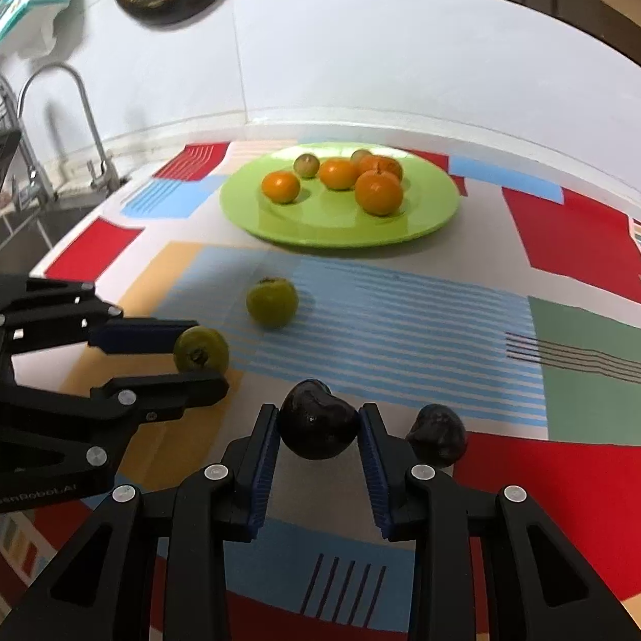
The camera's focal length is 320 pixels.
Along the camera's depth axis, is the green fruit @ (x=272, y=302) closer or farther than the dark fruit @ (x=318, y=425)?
Farther.
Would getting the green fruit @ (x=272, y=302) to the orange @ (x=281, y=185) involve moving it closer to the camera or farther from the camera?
Farther.
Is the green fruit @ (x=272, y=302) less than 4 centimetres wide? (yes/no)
Yes.
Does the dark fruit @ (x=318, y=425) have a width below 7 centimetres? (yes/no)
Yes.
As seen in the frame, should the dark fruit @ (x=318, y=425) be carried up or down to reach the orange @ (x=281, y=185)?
Up.
